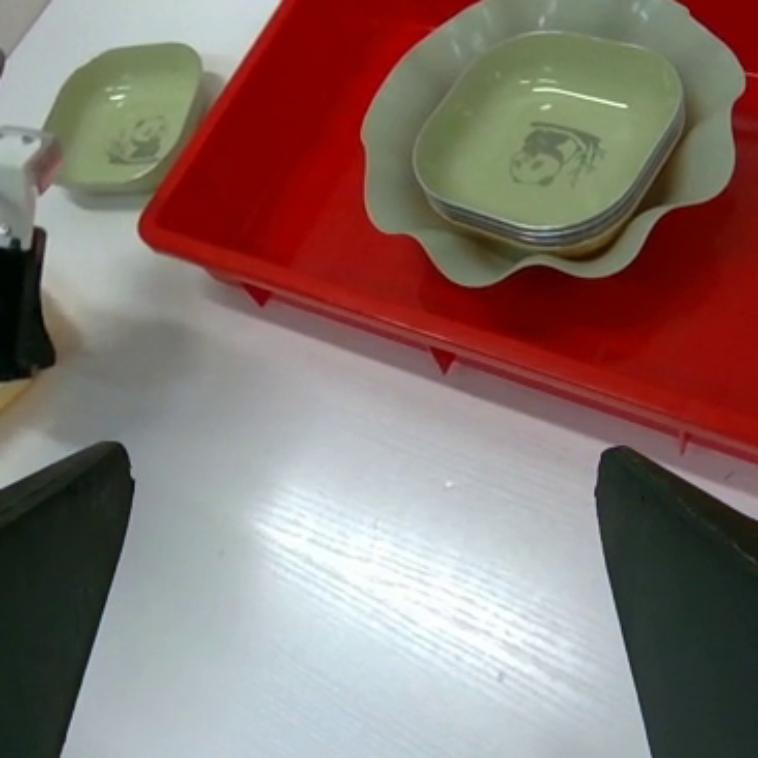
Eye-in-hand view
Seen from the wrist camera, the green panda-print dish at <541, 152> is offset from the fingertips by 3.9 in right.
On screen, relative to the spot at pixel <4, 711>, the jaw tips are higher.
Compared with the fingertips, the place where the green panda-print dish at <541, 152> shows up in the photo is higher.
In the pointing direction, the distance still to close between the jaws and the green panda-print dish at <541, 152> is 13.9 in.
